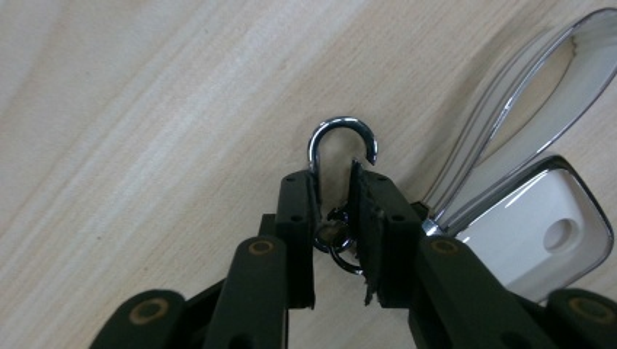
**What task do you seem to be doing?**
I seem to be grasping a small metal hook attached to a clear strap.

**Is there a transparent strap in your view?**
Yes, a clear looped strap is on the right.

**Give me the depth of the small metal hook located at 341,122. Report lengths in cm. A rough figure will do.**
roughly 10 centimeters

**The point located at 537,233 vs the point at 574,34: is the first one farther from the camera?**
yes

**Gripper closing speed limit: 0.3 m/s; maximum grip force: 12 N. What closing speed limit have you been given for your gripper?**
0.3 m/s

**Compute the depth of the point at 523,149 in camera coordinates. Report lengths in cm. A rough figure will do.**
roughly 9 centimeters

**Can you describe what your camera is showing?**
My black gripper jaws are around a small shiny metal hook with rings over a light wood-grain surface, with a clear strap and a white, dark-edged object lying to the right.

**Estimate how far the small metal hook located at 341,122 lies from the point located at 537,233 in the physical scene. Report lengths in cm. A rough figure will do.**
roughly 8 centimeters

